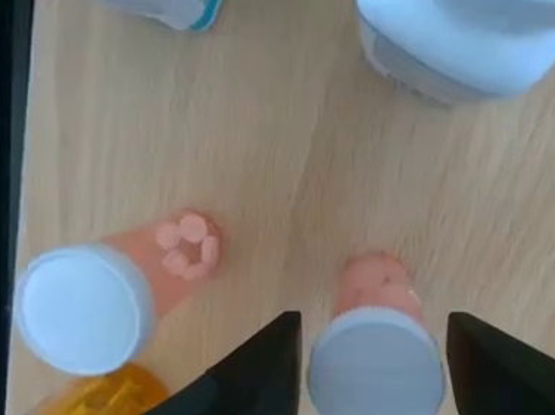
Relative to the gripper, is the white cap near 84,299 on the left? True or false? True
